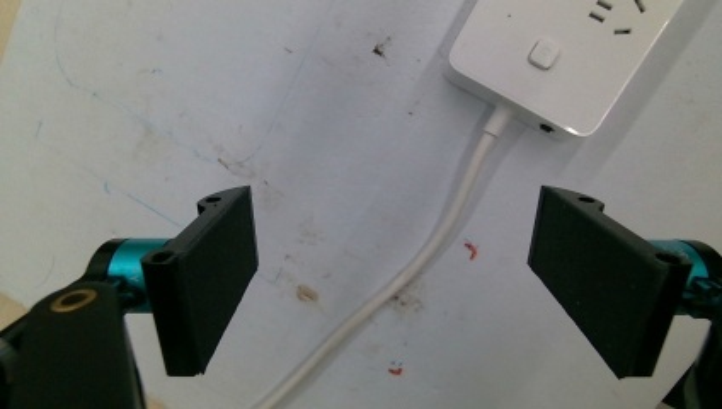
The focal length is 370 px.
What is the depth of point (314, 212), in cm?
24.3
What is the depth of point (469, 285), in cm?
23.2
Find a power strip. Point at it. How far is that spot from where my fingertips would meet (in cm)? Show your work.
Where the fingertips would meet: at (394, 225), depth ≈ 11.2 cm
Power strip: at (547, 55), depth ≈ 18.5 cm
Ahead = object depth − fingertip depth = 18.5 − 11.2 = 7.3 cm
Right of the fingertips ≈ 8.4 cm
Down from the fingertips ≈ -8.1 cm
Distance = √(ahead² + right² + down²) = √(7.3² + 8.4² + (-8.1)²) = 13.8 cm
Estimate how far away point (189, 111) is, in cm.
24.9
